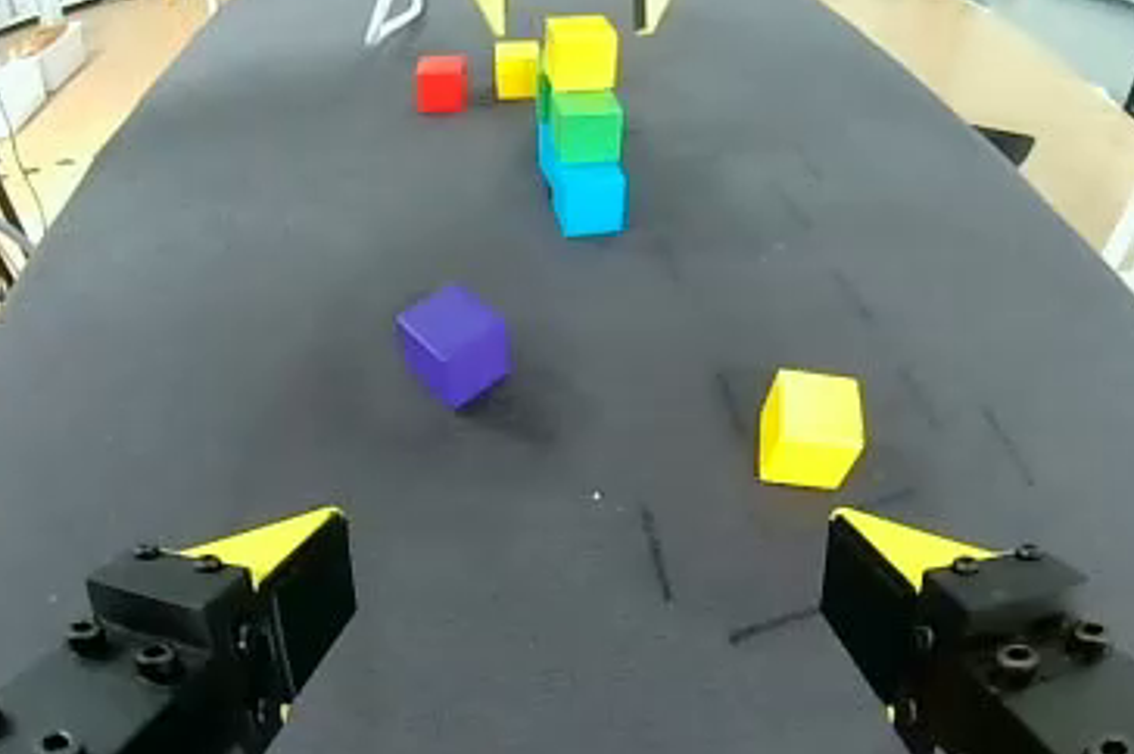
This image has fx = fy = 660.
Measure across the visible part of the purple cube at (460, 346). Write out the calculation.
Real span ≈ 4.2 cm
Edges: (424, 299), (491, 388)
Apparent span = √((491 − 424)² + (388 − 299)²) = 111 px
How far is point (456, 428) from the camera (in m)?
0.23
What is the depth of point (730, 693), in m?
0.17
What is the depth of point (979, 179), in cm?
39.4
